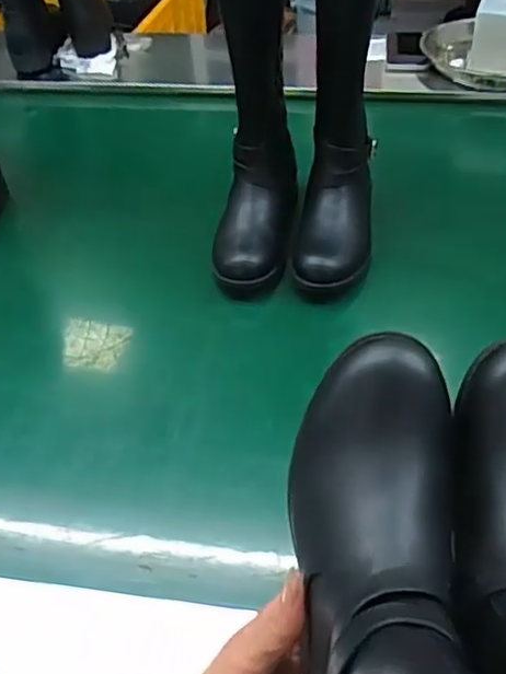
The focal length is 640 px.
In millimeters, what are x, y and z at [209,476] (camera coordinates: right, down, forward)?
(-38, 124, 575)

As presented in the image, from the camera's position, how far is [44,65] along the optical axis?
3.851 ft

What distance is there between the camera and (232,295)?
718 millimetres

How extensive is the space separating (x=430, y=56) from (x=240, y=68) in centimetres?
55.3

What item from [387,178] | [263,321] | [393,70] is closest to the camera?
[263,321]

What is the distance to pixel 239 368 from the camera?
64.5cm

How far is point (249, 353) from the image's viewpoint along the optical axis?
2.159ft

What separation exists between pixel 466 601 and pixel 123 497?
0.346 metres

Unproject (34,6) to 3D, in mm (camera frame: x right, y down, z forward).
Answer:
(-384, -583, 1137)

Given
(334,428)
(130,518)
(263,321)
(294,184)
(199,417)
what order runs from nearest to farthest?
(334,428) → (130,518) → (199,417) → (263,321) → (294,184)

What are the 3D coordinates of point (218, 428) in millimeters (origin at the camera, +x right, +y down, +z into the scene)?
(-32, 85, 601)

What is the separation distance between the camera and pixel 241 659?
329 millimetres

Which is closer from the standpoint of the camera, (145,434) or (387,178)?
(145,434)

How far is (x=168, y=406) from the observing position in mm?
612

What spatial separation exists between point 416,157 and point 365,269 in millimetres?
576

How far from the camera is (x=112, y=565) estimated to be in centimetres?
50.9

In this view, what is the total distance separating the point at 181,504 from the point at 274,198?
382 millimetres

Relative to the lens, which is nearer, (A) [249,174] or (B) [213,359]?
(B) [213,359]

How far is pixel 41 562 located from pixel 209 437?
172 millimetres

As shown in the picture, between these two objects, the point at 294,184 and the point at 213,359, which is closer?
the point at 213,359

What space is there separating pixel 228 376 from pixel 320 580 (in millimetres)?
345

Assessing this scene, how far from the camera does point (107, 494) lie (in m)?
0.564

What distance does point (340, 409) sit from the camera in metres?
0.344
